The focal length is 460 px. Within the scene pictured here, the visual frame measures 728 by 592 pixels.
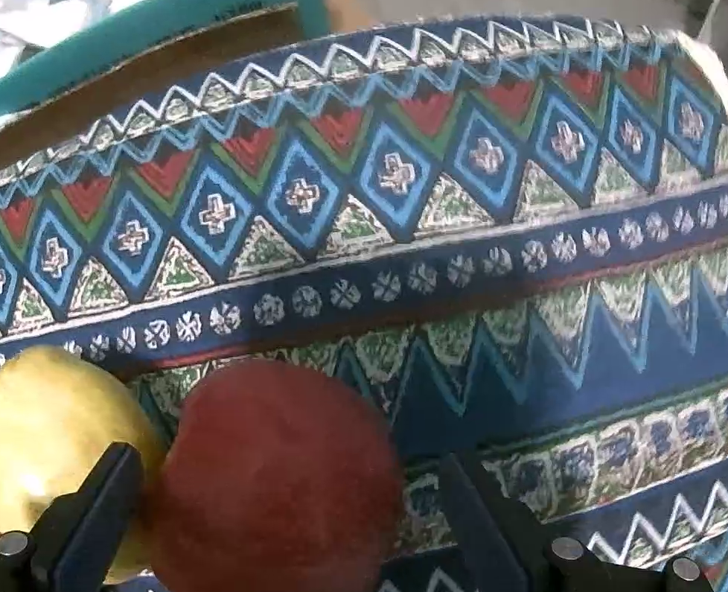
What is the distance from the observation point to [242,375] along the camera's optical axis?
0.337 feet

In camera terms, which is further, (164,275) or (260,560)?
(164,275)

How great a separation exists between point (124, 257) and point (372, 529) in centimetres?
14.0

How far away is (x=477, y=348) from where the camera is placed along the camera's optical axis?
0.155 metres

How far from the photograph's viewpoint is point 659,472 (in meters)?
0.130

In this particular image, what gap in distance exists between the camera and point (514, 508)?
0.086 m

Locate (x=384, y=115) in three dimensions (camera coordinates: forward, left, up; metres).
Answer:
(0.172, -0.010, 0.071)

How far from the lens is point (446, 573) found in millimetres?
131

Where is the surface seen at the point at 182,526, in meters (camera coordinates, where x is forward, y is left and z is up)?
(0.087, 0.039, -0.051)

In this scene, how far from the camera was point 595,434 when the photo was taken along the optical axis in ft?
0.462

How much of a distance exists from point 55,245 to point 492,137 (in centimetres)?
18.3

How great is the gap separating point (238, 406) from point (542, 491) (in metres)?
0.106

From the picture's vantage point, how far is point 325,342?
0.522ft

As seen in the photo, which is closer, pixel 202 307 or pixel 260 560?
pixel 260 560

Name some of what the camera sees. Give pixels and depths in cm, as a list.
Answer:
- yellow apple (48, 426): 9.7 cm
- patterned tablecloth (458, 210): 16.7 cm
- dark red apple (278, 500): 8.5 cm

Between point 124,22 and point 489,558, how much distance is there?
14.45 inches

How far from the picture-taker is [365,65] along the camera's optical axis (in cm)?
17.2

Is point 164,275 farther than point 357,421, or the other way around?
point 164,275
